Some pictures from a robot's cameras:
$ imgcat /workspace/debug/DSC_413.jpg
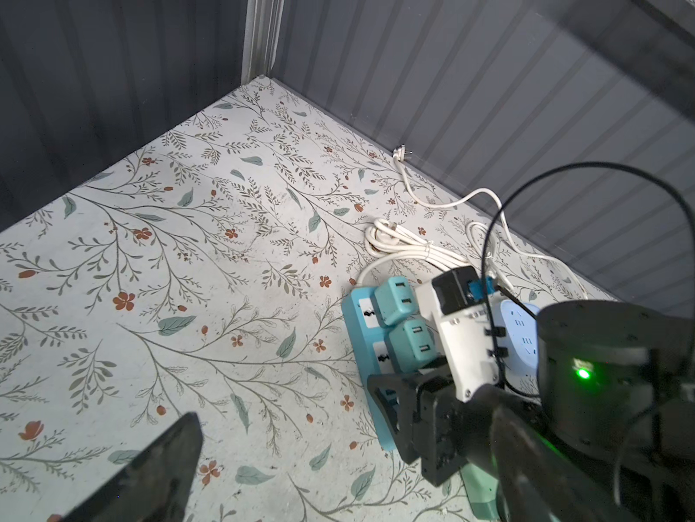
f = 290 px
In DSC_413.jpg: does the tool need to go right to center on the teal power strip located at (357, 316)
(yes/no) yes
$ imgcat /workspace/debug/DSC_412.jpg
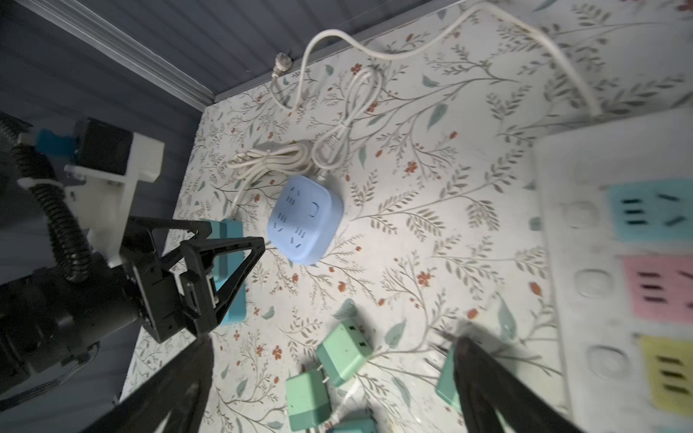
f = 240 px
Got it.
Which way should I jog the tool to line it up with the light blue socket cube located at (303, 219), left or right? left
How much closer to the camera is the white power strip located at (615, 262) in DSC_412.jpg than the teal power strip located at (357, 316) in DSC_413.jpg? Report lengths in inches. 7.0 in
